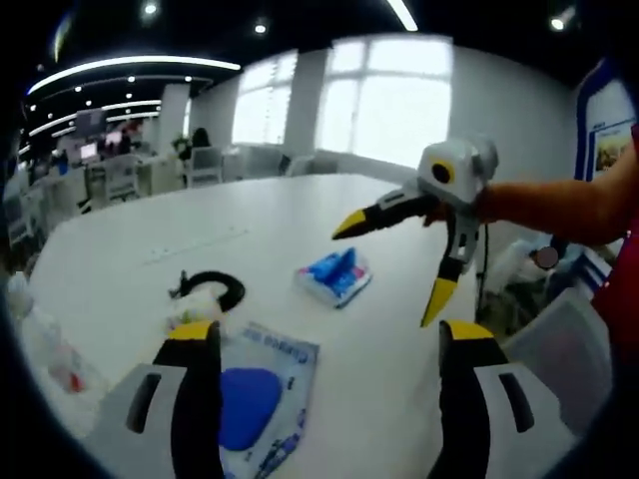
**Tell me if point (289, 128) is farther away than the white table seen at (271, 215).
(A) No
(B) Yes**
B

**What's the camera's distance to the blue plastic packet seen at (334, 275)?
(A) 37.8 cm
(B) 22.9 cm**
A

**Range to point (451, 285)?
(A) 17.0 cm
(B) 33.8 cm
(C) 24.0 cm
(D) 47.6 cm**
A

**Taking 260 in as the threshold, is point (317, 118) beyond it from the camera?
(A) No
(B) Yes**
A

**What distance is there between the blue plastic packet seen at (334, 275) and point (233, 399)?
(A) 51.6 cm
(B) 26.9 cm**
B

